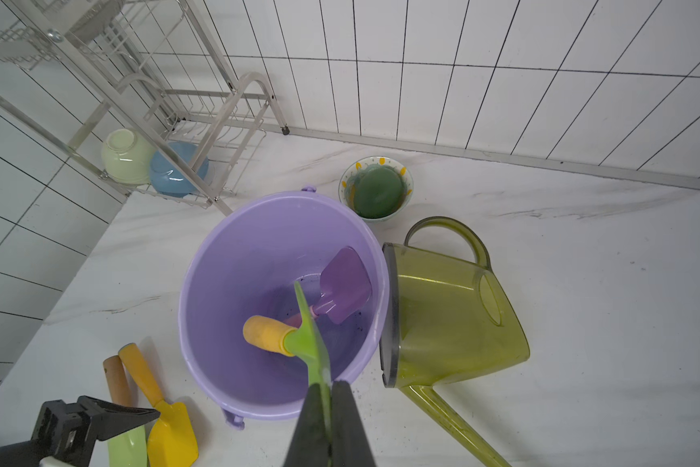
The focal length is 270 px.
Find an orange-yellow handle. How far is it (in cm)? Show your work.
Pixel: (131, 355)
Edge pixels: (125, 346), (157, 402)
Size in pixels = sqrt((157 - 125)^2 + (402 - 346)^2) = 64 px
Actual size ≈ 9.6 cm
Depth = focal length * actual size / size in pixels = 270 * 9.6 / 64 = 40.5 cm
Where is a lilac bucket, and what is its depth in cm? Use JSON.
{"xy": [276, 243], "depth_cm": 37.2}
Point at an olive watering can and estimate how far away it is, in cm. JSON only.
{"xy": [454, 337], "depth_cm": 30.6}
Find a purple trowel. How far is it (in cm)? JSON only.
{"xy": [346, 286], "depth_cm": 32.3}
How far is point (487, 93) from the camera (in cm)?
43.5
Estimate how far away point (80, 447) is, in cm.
23.5
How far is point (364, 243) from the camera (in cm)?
27.6
